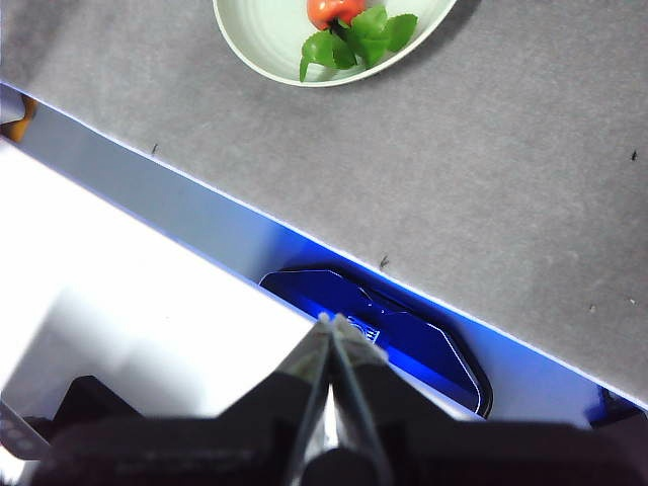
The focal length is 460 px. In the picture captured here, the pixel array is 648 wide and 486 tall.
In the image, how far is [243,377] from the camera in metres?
0.333

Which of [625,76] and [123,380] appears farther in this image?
[123,380]

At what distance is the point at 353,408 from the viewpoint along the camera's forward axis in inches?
3.61

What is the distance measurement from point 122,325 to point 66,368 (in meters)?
0.067

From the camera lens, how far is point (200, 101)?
37.7 cm

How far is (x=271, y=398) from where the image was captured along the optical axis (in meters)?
0.086

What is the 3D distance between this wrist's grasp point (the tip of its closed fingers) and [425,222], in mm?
189

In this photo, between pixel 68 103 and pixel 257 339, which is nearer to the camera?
pixel 257 339

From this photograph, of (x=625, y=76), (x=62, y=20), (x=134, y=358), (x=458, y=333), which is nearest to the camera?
(x=625, y=76)

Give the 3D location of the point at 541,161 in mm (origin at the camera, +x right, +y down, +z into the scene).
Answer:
(131, -50, 289)

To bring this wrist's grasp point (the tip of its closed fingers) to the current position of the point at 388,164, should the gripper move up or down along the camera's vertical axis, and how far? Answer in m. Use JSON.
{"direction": "up", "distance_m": 0.080}

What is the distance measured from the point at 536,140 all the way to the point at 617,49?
0.235 feet

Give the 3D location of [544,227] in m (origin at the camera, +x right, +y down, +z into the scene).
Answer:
(0.131, -0.009, 0.284)

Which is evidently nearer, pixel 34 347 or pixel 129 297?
pixel 129 297

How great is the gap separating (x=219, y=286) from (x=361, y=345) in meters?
0.255

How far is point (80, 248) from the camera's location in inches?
15.58

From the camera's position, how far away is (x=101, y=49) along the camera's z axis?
0.419m

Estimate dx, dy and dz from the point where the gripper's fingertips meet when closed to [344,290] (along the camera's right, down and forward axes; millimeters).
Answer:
(28, 81, 865)

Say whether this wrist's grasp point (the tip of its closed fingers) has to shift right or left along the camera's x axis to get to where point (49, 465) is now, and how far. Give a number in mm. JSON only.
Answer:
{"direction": "left", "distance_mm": 33}

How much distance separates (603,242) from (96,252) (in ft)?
1.246

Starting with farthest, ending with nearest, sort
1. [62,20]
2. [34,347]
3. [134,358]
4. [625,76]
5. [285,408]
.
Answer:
[62,20] > [34,347] > [134,358] > [625,76] > [285,408]

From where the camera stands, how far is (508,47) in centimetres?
30.4

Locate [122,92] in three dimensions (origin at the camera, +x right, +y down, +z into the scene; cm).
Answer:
(-18.5, -13.1, 40.5)

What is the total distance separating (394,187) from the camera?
12.50 inches

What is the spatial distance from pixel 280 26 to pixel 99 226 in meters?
0.225

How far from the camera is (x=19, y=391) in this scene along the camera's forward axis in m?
0.399

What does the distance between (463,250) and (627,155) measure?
11.0 centimetres
